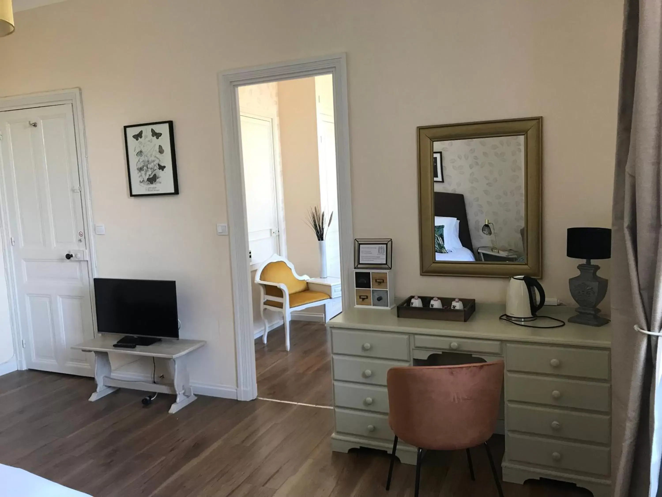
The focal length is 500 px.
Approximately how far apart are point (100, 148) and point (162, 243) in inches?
36.7

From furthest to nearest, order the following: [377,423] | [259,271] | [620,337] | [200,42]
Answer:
[259,271] → [200,42] → [377,423] → [620,337]

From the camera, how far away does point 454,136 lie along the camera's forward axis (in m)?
2.95

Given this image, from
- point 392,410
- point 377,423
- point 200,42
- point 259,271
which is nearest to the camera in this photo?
point 392,410

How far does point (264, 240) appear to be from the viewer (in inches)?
215

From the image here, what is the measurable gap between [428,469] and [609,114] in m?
2.12

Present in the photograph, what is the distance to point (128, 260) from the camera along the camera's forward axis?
158 inches

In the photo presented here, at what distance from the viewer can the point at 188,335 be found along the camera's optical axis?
3.90 meters

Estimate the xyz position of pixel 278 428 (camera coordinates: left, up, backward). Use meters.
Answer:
(0.34, -1.17, -3.27)

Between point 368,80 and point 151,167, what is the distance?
5.87ft

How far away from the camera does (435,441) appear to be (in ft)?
7.22

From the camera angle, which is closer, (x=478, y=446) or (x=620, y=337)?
(x=620, y=337)

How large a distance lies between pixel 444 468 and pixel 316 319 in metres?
3.26

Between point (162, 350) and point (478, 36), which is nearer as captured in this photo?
point (478, 36)

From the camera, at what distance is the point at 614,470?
1953 mm

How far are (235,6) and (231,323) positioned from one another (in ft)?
7.29

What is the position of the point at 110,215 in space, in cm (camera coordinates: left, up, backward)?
(177, 26, -403)

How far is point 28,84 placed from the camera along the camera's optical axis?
4.19 meters

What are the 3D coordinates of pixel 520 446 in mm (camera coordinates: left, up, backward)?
(-951, -993, -2529)

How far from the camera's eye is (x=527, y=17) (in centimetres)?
274

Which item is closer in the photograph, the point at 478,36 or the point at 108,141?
the point at 478,36

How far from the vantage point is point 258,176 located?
5.35 m

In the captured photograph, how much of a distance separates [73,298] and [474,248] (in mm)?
3329
